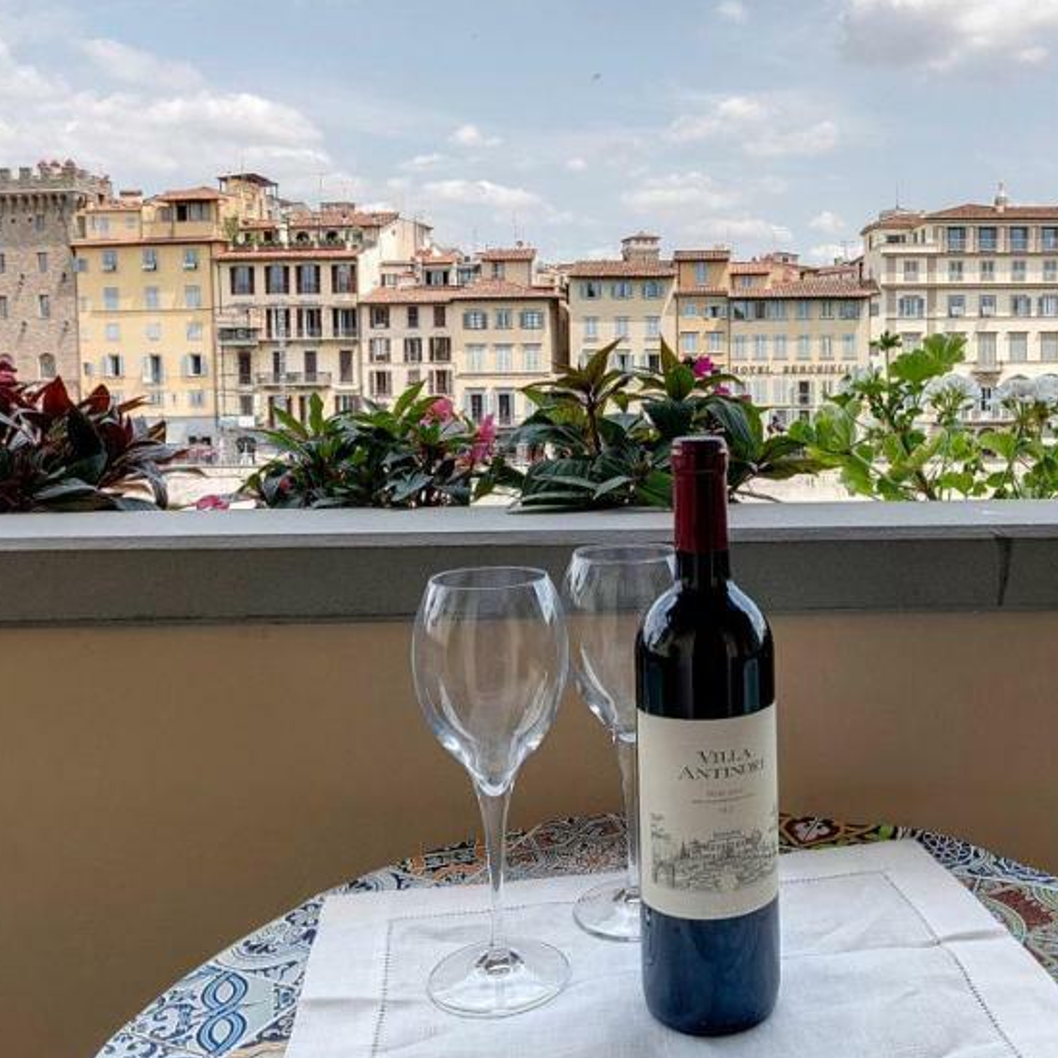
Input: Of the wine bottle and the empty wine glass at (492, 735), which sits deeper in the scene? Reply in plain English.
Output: Looks like the empty wine glass.
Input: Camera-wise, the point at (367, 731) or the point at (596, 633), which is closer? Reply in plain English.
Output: The point at (596, 633), I think.
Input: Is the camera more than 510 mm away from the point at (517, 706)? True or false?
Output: True
